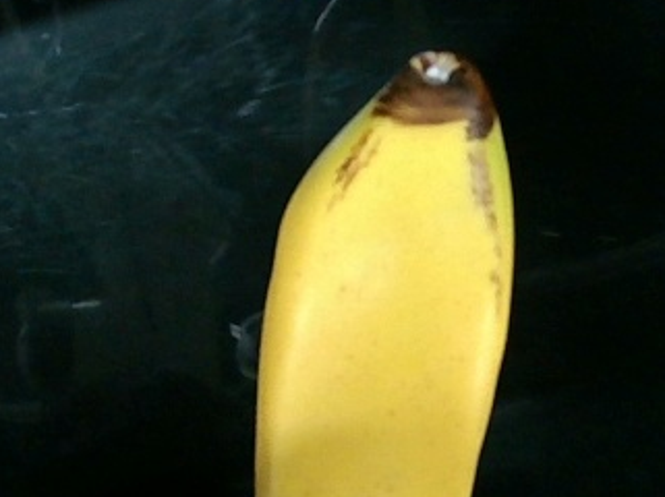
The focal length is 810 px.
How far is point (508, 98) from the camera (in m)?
0.204
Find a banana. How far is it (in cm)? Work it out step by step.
Pixel: (390, 290)
Endpoints: (259, 374), (490, 410)
Apparent span = sqrt((490 - 259)^2 + (410 - 374)^2) = 234 px
Real span ≈ 3.5 cm
Depth = focal length * real span / apparent span = 810 * 3.5 / 234 = 12.1 cm
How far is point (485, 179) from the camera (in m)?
0.111
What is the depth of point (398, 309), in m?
0.112
